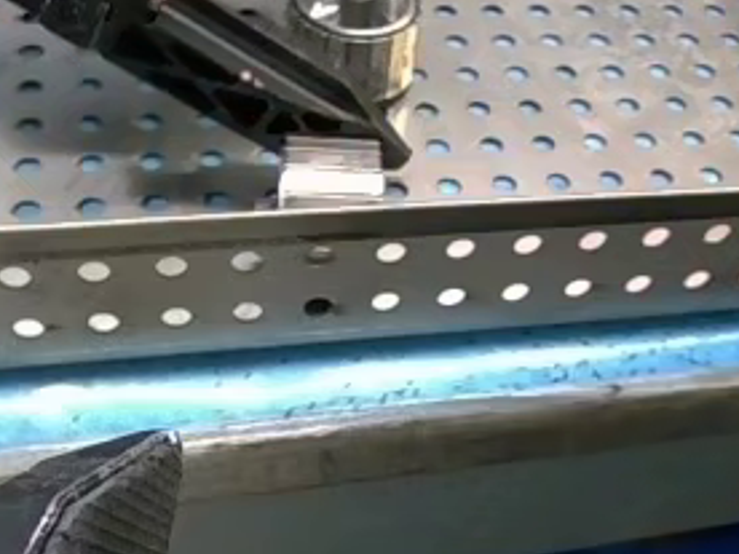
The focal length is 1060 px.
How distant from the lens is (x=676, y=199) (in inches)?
8.36

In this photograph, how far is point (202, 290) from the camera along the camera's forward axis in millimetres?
211

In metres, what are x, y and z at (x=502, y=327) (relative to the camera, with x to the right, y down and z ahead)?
(0.030, 0.012, 0.235)

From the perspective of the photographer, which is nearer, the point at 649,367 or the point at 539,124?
the point at 649,367

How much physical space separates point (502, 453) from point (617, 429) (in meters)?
0.028

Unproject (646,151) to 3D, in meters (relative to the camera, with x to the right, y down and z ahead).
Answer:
(0.075, -0.034, 0.287)

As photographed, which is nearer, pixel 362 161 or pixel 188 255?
pixel 188 255

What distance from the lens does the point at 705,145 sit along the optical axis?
289mm

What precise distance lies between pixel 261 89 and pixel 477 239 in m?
0.066

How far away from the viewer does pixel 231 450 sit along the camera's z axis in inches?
8.74

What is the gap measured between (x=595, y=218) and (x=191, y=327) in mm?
85

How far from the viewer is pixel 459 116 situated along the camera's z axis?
0.952 ft

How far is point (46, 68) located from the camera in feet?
0.936

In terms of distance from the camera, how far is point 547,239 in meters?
0.216

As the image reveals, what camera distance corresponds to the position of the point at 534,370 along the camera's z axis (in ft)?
0.767

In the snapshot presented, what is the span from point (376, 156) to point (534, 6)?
107 mm

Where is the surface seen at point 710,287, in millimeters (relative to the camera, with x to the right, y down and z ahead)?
(77, 3, 236)

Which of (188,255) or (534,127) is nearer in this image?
(188,255)

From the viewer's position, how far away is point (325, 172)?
0.243m

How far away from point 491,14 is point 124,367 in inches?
6.48

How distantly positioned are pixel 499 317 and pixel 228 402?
6.2 cm
